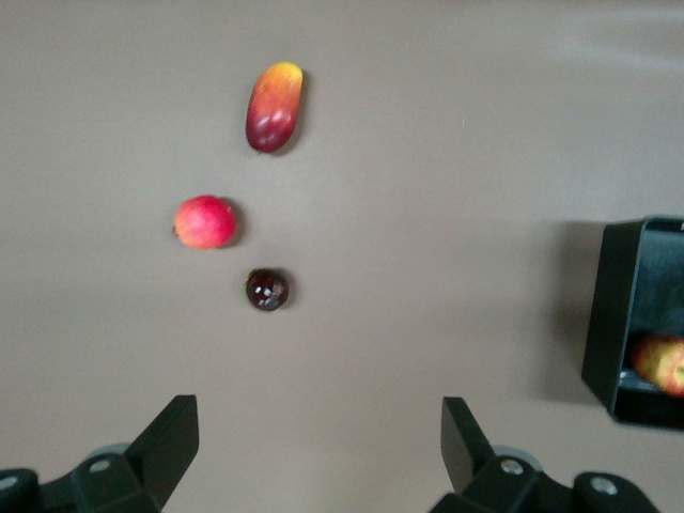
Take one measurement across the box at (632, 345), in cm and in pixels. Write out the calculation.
True size: about 23.5 cm
Edges: (632, 221), (632, 424)
Size in the image = 424 - 221 = 203 px
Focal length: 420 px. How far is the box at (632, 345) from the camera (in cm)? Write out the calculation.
Distance from the camera = focal length * true size / size in the image = 420 * 23.5 / 203 = 48.6 cm
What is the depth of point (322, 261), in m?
0.596
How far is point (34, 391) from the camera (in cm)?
67.9
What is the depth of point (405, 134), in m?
0.562
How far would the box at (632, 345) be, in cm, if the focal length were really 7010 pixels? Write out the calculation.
Distance from the camera = focal length * true size / size in the image = 7010 * 23.5 / 203 = 811.5 cm
